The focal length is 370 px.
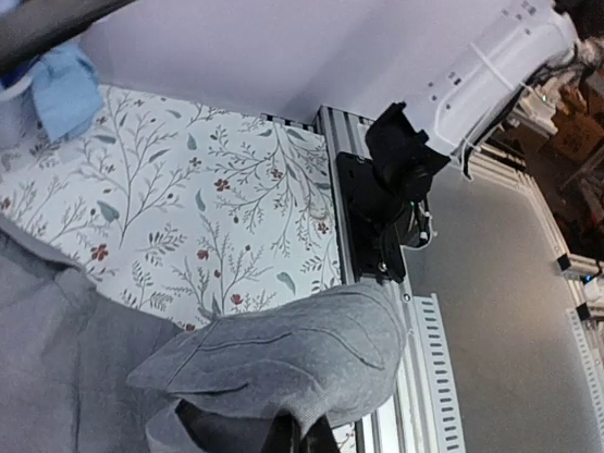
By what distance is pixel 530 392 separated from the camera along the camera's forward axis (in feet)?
1.331

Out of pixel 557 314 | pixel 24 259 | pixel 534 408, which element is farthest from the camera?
pixel 557 314

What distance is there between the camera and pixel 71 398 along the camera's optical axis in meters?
0.229

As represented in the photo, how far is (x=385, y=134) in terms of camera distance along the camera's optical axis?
37.7cm

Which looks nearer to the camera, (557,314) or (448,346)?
(448,346)

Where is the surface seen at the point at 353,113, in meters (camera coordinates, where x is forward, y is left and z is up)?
(0.624, -0.089, 0.196)

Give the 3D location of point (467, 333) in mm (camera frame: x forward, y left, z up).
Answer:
(426, -210, -136)

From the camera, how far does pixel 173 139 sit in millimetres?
439

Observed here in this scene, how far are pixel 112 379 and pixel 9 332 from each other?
9.3 cm

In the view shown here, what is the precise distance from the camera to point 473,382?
385mm

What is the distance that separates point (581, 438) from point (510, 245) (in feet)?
1.148

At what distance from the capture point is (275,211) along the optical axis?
0.431 metres

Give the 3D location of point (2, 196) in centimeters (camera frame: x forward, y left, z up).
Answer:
(30.5, 31.8, 3.2)

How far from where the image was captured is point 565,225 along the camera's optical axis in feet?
8.225

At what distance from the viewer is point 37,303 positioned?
0.767 feet

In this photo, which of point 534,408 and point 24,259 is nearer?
point 24,259

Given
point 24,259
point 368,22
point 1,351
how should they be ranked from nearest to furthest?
1. point 1,351
2. point 24,259
3. point 368,22

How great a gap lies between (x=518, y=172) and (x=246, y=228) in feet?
2.294

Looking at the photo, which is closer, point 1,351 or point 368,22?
point 1,351

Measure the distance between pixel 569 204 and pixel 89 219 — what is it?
3.641 meters

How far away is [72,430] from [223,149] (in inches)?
14.15

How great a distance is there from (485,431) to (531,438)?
3.62 inches

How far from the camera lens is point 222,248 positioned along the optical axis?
37.5 centimetres
